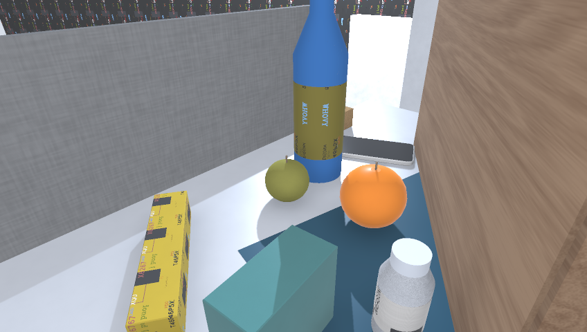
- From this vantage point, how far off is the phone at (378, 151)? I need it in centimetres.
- About 60.0 cm
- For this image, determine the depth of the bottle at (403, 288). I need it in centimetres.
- About 26.1 cm
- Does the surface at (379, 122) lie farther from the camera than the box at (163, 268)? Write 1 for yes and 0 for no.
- 1
